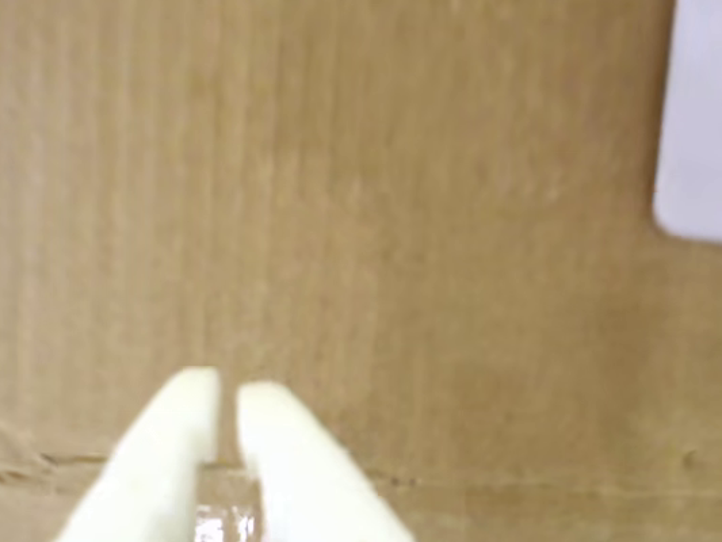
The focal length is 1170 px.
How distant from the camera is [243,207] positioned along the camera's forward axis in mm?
178

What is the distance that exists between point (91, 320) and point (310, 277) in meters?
0.034

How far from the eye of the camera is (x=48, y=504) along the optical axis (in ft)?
0.610

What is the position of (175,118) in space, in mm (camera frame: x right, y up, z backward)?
(-28, 23, -175)

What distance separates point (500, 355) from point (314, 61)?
55 mm

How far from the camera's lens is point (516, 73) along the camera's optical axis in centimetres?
18.2

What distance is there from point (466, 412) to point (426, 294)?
0.020 metres

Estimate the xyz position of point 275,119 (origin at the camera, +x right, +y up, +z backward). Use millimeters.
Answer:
(-13, 23, -177)

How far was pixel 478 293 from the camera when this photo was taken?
184mm

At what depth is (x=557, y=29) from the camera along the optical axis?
0.596ft

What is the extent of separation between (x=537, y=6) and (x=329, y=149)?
4.0cm

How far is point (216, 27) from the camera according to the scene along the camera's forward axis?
175 millimetres

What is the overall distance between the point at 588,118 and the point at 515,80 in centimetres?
1.3

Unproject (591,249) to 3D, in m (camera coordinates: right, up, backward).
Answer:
(0.037, 0.003, -0.185)

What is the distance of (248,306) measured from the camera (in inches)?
7.08

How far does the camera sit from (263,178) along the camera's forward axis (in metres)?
0.178

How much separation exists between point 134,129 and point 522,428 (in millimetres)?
77

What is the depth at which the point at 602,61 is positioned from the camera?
0.183m
